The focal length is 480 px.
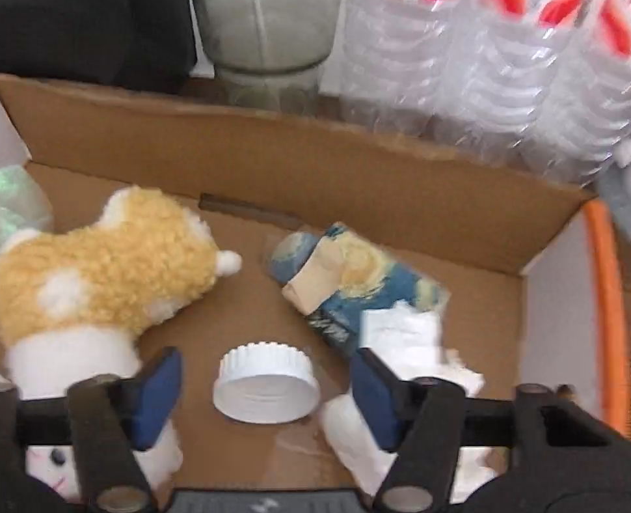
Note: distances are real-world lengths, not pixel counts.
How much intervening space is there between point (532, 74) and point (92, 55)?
0.228 meters

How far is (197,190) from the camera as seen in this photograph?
251 mm

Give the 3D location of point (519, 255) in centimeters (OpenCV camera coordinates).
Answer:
(10.4, 0.0, 23.1)

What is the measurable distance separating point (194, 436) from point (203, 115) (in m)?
0.141

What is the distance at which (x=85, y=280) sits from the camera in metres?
0.172

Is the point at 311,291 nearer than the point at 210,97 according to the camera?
Yes

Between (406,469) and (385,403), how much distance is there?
2.8 cm

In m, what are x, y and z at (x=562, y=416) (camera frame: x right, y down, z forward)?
(0.047, 0.030, 0.079)

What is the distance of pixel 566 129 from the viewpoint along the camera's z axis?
0.827ft

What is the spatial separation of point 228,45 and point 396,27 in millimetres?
89

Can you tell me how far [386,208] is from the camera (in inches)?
8.96

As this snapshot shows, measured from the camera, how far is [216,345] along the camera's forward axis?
215 mm

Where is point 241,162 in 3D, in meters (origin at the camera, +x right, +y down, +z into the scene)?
(-0.035, -0.045, 0.225)

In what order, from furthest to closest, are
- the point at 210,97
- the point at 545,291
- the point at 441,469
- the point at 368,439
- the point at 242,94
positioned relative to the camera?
the point at 210,97 → the point at 242,94 → the point at 545,291 → the point at 368,439 → the point at 441,469

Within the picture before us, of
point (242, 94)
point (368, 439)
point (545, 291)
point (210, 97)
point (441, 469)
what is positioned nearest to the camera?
point (441, 469)

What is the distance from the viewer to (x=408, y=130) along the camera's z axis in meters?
0.285

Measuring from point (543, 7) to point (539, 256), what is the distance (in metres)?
0.123

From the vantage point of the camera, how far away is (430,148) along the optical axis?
0.198m

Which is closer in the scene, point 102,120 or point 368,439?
point 368,439

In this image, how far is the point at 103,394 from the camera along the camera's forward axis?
83 millimetres

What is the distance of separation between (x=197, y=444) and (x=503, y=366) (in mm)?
145

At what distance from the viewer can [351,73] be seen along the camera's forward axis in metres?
0.260

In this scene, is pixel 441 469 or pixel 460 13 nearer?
pixel 441 469
